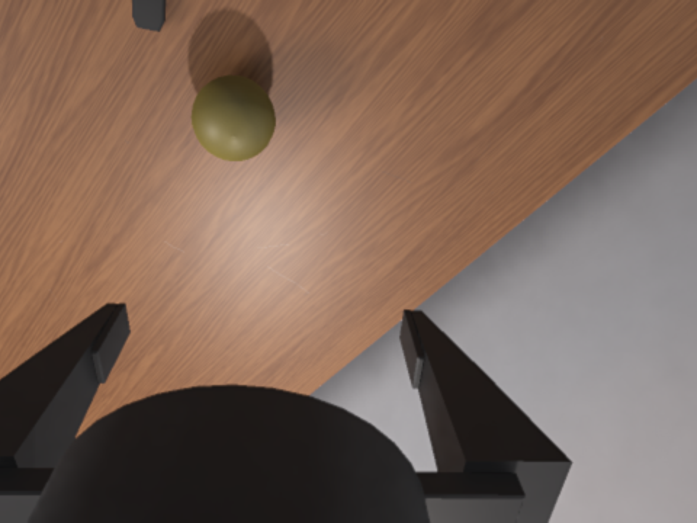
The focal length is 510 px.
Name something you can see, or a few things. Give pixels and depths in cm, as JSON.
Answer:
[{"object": "ball", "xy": [233, 118], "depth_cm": 31.8}]

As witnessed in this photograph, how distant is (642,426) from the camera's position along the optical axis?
553 mm

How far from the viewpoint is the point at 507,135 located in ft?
1.384

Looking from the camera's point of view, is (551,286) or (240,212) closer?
(240,212)

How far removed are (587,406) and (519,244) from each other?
267 mm

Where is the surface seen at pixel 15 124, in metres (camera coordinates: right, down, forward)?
(-0.236, -0.097, 0.349)

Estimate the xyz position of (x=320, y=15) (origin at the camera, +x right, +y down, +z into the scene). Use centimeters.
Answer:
(-1.9, -16.4, 33.9)

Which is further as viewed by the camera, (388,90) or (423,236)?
(423,236)

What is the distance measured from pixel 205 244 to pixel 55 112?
0.153 meters

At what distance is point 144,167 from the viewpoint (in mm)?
387

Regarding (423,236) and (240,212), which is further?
(423,236)

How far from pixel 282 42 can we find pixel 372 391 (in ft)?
2.161

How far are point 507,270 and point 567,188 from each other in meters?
0.148

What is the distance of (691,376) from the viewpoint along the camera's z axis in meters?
0.541

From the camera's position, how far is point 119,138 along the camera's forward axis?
36.9cm

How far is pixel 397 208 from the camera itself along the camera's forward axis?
451 mm

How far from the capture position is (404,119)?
1.304 ft

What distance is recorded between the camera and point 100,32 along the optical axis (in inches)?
12.68
